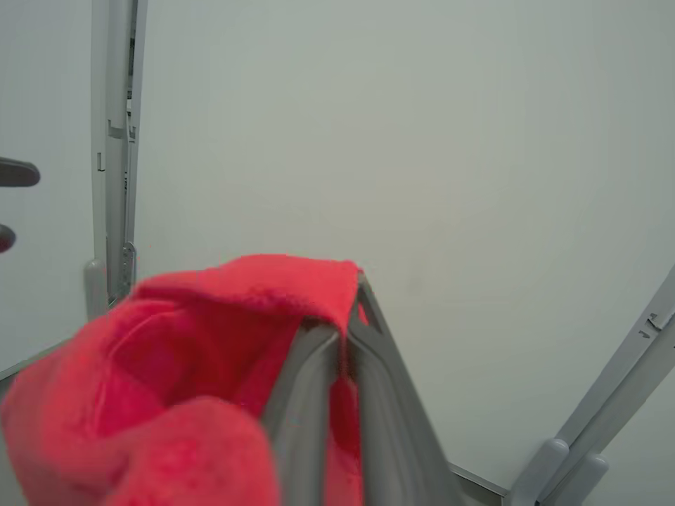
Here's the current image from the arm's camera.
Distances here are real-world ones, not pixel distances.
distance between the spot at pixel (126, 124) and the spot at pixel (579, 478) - 108.5 cm
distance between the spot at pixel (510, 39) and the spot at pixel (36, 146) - 72.1 cm
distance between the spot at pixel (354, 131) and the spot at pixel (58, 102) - 47.6 cm
